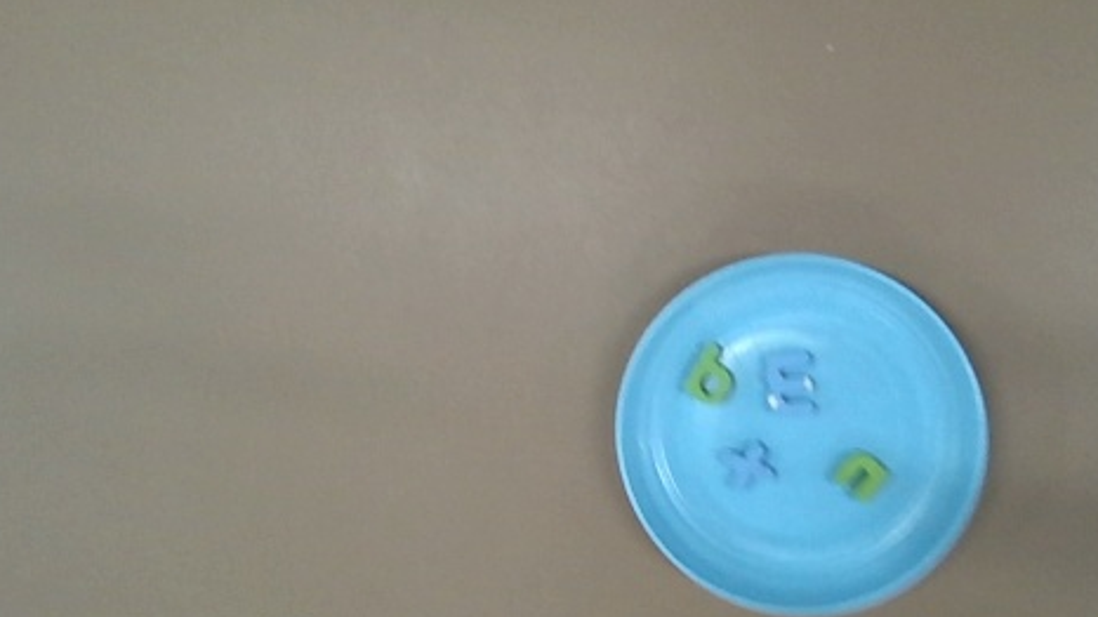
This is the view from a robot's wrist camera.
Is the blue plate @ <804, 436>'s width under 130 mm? No.
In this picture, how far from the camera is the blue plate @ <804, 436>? 519 mm.
